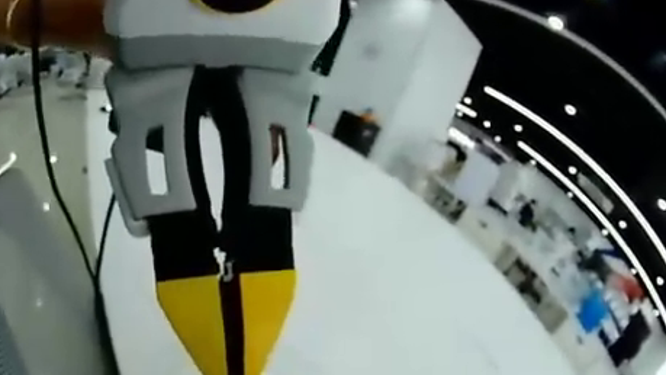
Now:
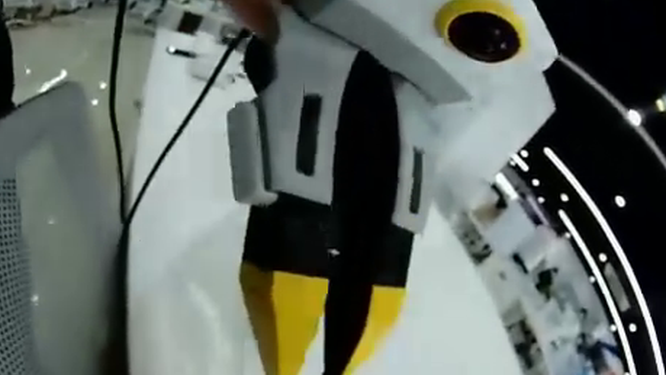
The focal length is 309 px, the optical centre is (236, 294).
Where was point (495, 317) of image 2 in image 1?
[487, 266]
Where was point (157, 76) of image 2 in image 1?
[94, 137]
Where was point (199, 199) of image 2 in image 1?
hidden
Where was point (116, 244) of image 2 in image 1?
[92, 300]
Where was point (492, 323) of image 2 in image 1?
[486, 272]
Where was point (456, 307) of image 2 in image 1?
[441, 268]
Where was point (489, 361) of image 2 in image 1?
[490, 307]
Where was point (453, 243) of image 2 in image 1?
[424, 210]
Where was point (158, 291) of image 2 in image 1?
[138, 333]
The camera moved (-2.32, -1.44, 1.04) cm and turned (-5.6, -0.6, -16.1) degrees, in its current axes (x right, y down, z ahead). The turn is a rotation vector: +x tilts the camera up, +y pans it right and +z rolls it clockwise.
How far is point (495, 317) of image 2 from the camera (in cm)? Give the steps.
Match in image 1: (487, 266)
Lens distortion: too large to triangulate
Estimated depth ≈ 80.1 cm
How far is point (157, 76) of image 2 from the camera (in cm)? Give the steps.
Match in image 1: (94, 137)
Lens distortion: too large to triangulate
Estimated depth ≈ 58.9 cm
